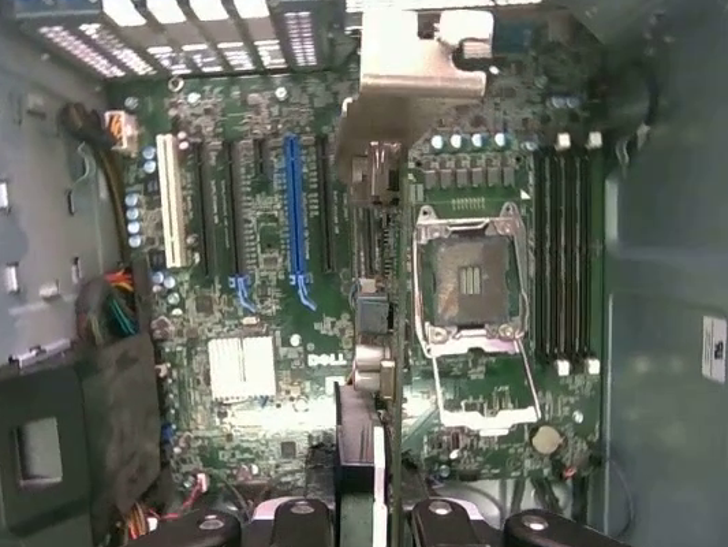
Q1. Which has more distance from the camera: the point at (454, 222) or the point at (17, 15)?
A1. point at (454, 222)

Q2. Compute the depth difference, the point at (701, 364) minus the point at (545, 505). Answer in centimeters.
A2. -12.6

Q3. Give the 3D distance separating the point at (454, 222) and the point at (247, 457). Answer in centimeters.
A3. 21.7

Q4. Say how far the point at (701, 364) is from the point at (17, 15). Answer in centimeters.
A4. 36.7

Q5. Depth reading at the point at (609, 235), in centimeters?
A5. 36.7

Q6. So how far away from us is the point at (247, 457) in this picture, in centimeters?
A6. 37.1

